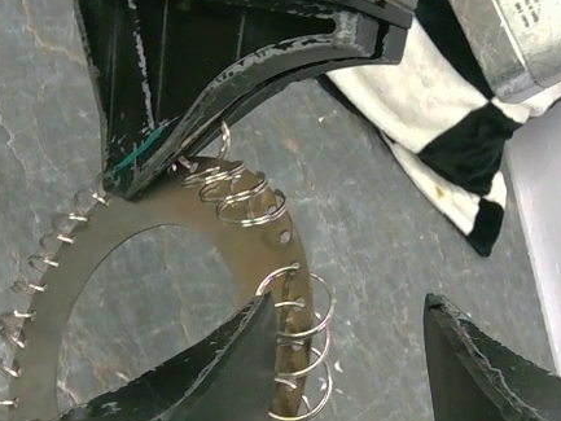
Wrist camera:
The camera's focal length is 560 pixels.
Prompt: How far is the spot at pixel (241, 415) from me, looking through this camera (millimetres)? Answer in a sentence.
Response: From the viewpoint of this photo, the spot at pixel (241, 415) is 100 mm away.

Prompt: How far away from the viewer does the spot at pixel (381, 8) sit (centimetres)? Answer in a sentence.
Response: Relative to the camera, the spot at pixel (381, 8) sits at a depth of 16.1 cm.

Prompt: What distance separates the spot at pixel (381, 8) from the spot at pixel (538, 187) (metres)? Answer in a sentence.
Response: The spot at pixel (538, 187) lies at a distance from the spot at pixel (381, 8) of about 0.693 m.

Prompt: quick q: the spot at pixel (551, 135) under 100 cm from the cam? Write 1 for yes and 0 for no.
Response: 1

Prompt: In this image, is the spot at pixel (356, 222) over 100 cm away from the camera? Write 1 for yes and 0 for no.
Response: 0

